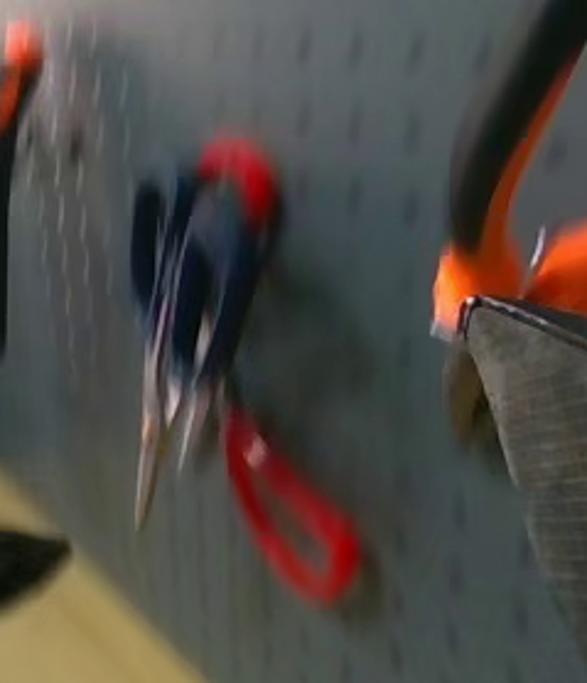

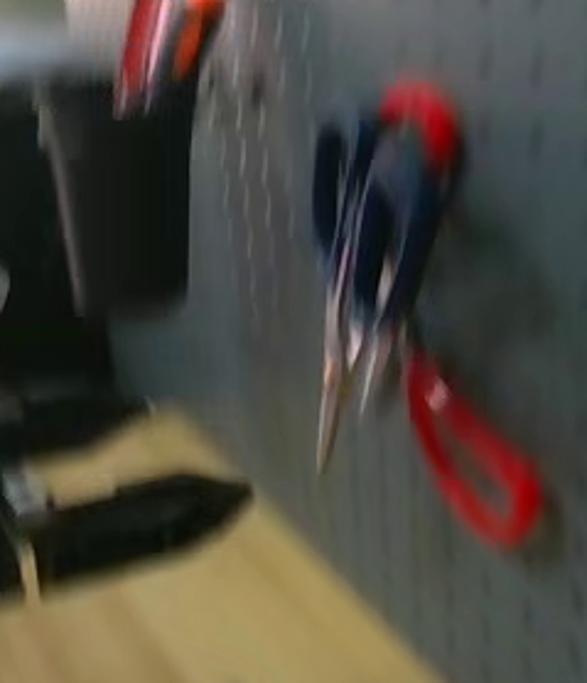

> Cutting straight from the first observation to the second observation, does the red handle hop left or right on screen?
right
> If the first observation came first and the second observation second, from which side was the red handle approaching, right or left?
left
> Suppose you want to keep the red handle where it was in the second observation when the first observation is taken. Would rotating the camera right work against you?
yes
